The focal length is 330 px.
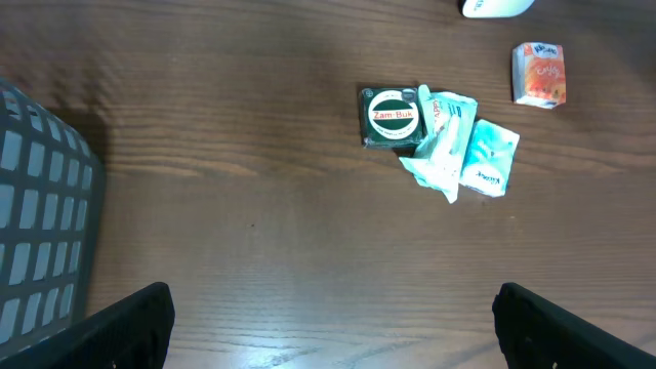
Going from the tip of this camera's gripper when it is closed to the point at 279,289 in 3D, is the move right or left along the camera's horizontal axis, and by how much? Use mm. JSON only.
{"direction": "left", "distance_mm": 52}

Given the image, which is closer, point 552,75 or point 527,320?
point 527,320

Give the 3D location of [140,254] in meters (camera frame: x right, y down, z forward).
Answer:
(-0.194, 0.071, 0.338)

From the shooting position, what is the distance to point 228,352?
0.33 m

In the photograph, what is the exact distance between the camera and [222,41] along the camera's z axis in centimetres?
38.4

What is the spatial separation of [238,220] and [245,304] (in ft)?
0.28

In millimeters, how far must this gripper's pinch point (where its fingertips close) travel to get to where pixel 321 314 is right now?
271

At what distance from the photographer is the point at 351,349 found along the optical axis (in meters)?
0.34

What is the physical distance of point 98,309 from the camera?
32.6 centimetres

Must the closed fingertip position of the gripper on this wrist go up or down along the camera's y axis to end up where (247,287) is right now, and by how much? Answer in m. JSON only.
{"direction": "down", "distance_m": 0.072}

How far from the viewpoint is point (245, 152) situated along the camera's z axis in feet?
1.20

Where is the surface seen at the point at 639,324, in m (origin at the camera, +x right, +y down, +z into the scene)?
(0.353, 0.159, 0.378)

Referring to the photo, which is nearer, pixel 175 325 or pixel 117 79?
pixel 175 325

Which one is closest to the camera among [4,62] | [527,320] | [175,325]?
[527,320]

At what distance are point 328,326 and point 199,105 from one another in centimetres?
27.7

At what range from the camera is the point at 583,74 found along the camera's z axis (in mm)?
425

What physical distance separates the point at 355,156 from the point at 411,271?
0.14 m

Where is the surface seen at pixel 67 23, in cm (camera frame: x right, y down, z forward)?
(-29.5, -18.2, 36.9)

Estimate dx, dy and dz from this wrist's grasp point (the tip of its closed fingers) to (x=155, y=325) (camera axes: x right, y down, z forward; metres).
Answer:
(-0.045, 0.003, -0.008)

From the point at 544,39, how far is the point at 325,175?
0.34m

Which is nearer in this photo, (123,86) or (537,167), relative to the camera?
(123,86)

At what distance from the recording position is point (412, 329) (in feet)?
1.16

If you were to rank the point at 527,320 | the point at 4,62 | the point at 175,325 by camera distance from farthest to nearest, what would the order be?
the point at 4,62 > the point at 175,325 > the point at 527,320

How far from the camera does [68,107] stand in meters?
0.35

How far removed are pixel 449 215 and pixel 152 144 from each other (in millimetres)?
337

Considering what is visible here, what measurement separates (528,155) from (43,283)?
1.616 feet

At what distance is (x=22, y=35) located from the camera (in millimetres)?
361
